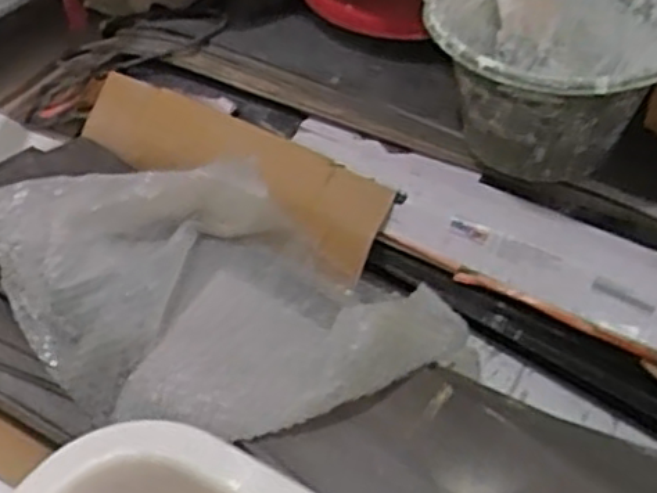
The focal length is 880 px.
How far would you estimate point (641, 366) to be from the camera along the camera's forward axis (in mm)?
828

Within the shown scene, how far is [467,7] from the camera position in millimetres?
902

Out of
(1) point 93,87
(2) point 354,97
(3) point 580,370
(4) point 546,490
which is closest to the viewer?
(4) point 546,490

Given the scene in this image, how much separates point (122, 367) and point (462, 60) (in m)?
0.422

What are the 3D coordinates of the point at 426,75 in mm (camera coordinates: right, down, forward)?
(113, -198, 1008)

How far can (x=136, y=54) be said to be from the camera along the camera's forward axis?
1111 mm

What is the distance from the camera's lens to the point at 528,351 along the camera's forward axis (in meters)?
0.911

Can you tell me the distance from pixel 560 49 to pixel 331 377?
43.2 cm

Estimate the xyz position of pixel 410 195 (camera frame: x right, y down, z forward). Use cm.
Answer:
(8.9, -5.5, 94.5)

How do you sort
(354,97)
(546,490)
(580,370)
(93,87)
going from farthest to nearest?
(93,87), (354,97), (580,370), (546,490)

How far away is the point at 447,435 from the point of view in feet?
2.413

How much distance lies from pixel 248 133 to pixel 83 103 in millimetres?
242

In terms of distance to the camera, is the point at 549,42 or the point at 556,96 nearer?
the point at 556,96

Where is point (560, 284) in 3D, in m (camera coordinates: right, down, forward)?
(0.228, 0.037, 0.862)

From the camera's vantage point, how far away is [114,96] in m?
1.091

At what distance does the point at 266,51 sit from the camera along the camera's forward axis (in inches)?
41.77

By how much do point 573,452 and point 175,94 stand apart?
0.625 meters

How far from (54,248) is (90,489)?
506 millimetres

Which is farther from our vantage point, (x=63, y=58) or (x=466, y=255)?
(x=63, y=58)

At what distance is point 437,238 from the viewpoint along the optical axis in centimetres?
92.3

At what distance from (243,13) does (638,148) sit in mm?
544

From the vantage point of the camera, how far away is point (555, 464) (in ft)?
2.345

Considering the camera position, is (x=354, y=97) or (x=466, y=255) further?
(x=354, y=97)
